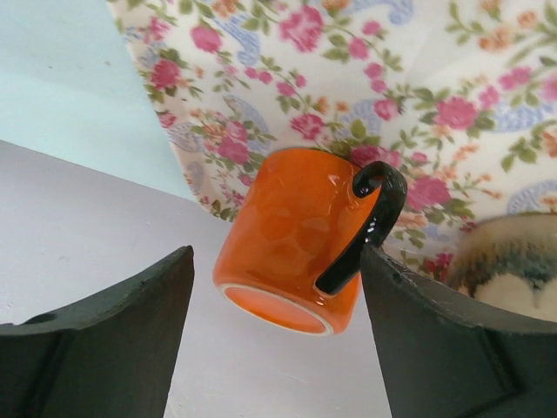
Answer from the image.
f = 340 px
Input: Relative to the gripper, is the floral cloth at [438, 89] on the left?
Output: No.
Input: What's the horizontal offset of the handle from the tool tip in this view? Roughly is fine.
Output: Just about 5 centimeters to the right.
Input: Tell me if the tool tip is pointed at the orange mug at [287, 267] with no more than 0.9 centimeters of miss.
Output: No.
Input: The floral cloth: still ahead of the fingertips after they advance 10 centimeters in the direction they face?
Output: No.
